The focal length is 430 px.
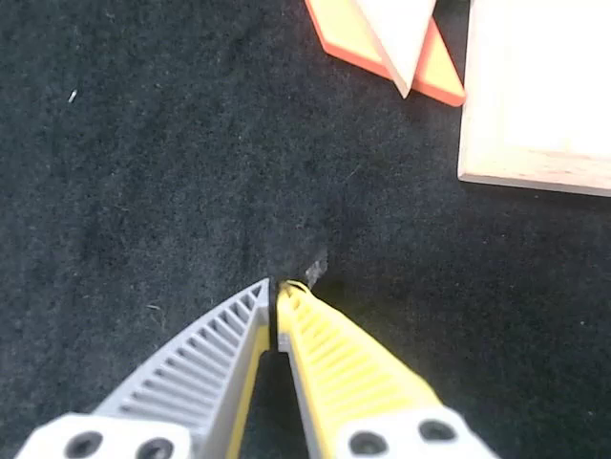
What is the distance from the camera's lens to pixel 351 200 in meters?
0.137

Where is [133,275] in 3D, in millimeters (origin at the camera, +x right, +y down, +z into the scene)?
(-51, 16, 137)

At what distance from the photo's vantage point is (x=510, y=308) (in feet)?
0.434

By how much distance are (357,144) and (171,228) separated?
0.213 feet

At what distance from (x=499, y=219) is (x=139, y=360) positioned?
119 mm

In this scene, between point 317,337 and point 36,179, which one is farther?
point 36,179

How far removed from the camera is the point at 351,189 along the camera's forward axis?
0.138 m

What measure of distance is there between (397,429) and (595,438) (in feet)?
0.316

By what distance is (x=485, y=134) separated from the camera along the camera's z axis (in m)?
0.133

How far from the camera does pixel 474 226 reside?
0.135 m

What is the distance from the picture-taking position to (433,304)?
5.25 inches

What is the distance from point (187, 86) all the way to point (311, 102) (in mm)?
41

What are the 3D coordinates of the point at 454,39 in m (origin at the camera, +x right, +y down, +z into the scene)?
(0.052, -0.060, 0.142)

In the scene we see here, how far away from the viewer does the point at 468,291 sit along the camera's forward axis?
5.24 inches

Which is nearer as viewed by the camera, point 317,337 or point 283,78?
point 317,337

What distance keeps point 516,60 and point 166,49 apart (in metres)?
0.113

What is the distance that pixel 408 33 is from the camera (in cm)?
12.6

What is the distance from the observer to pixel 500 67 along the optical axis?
0.449 ft

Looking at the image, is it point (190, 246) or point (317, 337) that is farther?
point (190, 246)

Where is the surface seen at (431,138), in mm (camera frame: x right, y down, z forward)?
(43, -27, 138)

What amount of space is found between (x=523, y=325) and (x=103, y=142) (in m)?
0.144
